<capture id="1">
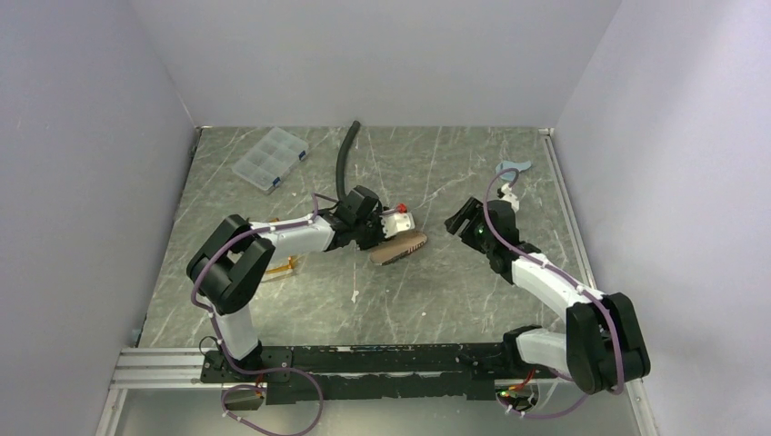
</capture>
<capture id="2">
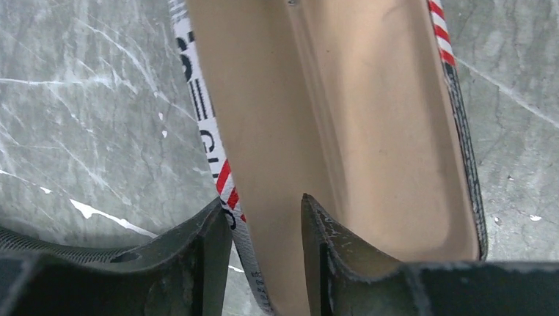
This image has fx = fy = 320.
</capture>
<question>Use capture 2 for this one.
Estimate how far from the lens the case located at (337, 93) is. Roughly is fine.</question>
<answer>149 mm</answer>
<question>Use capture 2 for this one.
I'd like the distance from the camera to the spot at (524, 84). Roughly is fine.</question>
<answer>135 mm</answer>
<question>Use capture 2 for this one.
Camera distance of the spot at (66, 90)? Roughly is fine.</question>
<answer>212 mm</answer>
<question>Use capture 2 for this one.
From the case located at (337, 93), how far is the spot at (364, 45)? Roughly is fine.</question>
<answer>24 mm</answer>
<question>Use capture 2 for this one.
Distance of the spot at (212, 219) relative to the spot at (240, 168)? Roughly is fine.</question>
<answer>21 mm</answer>
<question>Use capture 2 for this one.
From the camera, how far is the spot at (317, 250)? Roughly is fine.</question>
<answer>86 mm</answer>
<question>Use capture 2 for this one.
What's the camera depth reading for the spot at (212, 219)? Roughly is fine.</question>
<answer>105 mm</answer>
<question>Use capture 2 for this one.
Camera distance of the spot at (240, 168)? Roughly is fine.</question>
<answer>115 mm</answer>
